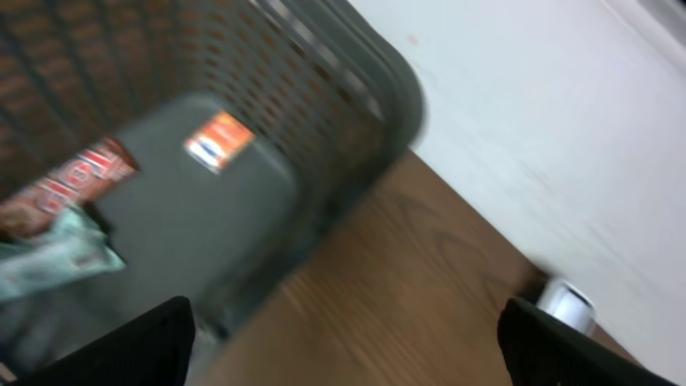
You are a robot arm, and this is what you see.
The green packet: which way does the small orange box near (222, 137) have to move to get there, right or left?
left
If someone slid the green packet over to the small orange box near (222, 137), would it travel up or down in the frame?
up
